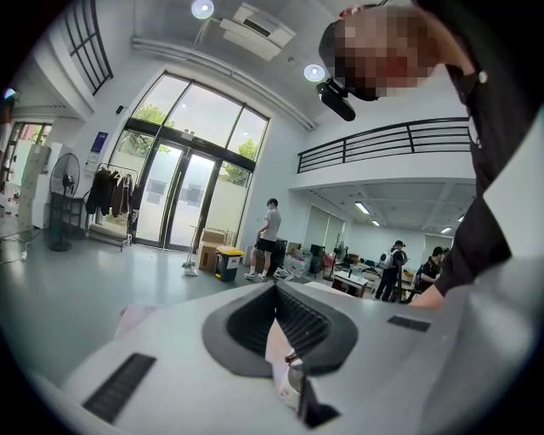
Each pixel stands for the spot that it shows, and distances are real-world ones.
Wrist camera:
Q: If I drew a straight line from the spot at (312, 241) to the spot at (194, 281), how long would it be? Tell me briefly.
A: That's roughly 14.0 feet.
Q: How far off is the spot at (320, 128) from the spot at (358, 194)? Tell me briefly.
A: Estimated: 7.9 feet.
Q: Which one is more distant from the lens: the spot at (189, 122) or the spot at (315, 264)? Tell me briefly.
A: Farther: the spot at (315, 264)
Q: What is the distance between the camera and the spot at (373, 221)? Tell me briefly.
A: It's roughly 15.7 feet from the lens.
Q: I need the actual distance from the spot at (189, 122) to the spot at (373, 221), not the on-screen one. Tell me briefly.
A: It comes to 24.0 feet.
Q: What's the z-distance of the spot at (358, 194) from the camera? Tell me briefly.
A: Looks like 11.1 feet.
Q: Which is the far one, the spot at (320, 128) or the spot at (312, 241)? Tell me briefly.
A: The spot at (312, 241) is farther.
Q: So how far away from us is the spot at (194, 281) in this picture? Tell me briefly.
A: 5.5 feet or so.
